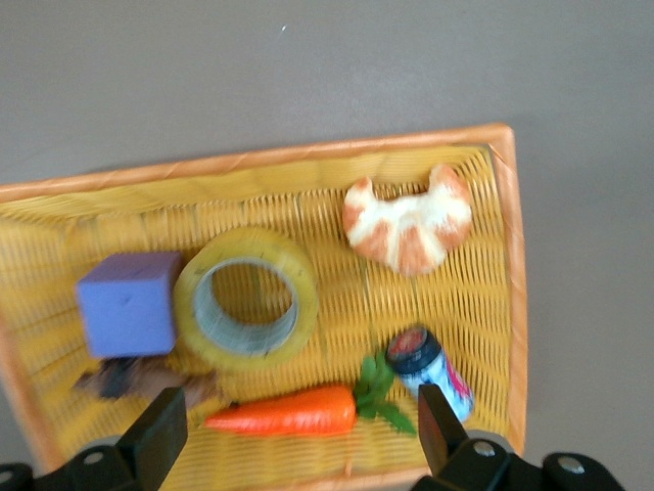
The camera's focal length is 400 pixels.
Prompt: The purple cube at (126, 294) — how wide is it in reality, in centimetres? Leave out the unit.
Response: 6.3

Prompt: How far is the tray at (62, 225) to the tape at (228, 343), in centimetres? Leave out the unit.
Response: 16.5

